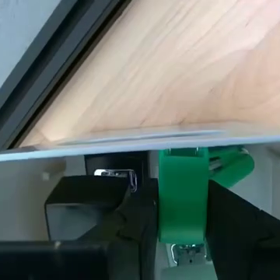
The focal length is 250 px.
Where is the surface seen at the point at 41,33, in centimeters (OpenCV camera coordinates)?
(-4.9, -5.4, 12.9)

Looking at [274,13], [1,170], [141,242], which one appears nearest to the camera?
[141,242]

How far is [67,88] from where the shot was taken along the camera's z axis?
0.15 metres

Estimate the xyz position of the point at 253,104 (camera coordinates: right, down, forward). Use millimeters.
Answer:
(61, -19, 132)

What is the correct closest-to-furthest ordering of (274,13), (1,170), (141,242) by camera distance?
(141,242)
(1,170)
(274,13)

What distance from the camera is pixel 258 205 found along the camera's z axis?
0.453 ft

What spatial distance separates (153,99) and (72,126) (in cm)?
5.1

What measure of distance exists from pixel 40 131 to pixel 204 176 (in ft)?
0.37

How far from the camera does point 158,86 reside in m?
0.14

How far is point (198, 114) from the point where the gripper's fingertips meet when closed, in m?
0.05

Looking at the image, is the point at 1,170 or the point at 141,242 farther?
the point at 1,170

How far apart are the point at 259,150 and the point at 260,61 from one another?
0.153 ft

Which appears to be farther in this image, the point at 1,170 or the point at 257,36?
the point at 257,36

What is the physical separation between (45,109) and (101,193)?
8.1 cm

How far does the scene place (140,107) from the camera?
0.14 metres

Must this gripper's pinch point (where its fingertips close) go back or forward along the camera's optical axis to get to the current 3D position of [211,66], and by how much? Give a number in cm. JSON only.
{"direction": "forward", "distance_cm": 2.4}

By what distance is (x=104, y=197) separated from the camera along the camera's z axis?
9.4cm

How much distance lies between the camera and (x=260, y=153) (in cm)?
13.1

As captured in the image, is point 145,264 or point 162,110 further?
point 162,110

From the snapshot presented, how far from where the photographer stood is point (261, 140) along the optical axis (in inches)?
2.34

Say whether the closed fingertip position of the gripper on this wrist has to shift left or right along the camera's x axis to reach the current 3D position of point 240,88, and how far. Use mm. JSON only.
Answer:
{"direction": "right", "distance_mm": 38}

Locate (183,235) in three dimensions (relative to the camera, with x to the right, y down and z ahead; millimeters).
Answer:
(15, 34, 88)

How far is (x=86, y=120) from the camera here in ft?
0.50

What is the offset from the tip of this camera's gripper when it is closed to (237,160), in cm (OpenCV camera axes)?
(3.1, -1.0, 1.1)

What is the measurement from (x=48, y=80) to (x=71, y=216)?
0.08m

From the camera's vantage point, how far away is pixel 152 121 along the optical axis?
0.474 ft

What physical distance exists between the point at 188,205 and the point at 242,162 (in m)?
0.05
